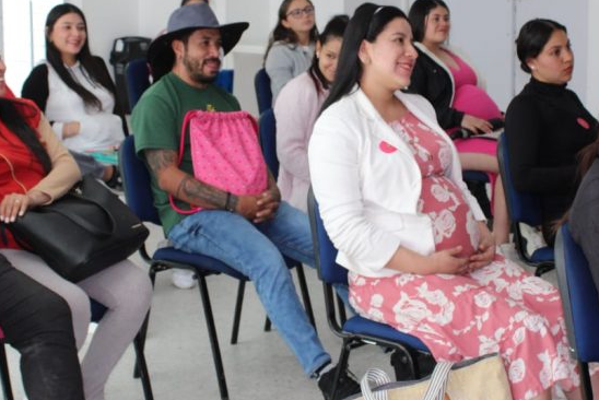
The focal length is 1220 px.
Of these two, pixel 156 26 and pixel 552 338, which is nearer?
pixel 552 338

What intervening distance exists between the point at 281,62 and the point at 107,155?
1.36 meters

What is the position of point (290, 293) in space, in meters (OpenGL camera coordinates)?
(-0.03, -0.29, -3.81)

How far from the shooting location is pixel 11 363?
179 inches

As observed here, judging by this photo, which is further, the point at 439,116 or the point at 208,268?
the point at 439,116

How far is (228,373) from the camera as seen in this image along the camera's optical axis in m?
4.31

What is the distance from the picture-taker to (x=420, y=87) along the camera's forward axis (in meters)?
5.59

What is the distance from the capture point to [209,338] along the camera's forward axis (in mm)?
4361

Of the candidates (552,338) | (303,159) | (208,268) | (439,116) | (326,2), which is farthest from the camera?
(326,2)

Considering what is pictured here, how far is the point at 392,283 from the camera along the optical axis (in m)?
3.25

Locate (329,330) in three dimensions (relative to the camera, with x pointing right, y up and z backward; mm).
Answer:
(117, -508, -4772)

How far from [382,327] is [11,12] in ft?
44.9

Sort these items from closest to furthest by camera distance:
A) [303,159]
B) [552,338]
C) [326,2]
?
1. [552,338]
2. [303,159]
3. [326,2]

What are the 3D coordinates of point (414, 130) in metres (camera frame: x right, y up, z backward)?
(0.33, 0.20, -3.46)

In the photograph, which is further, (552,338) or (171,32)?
(171,32)

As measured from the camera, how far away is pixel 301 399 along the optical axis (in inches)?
160

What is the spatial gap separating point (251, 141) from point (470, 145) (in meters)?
1.68

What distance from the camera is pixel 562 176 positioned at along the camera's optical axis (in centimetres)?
421

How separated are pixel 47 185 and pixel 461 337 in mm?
1396

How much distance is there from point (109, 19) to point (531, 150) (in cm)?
885

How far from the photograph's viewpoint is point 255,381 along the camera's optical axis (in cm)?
423

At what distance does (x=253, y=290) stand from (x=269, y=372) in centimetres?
103

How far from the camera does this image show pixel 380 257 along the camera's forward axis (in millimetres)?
3239
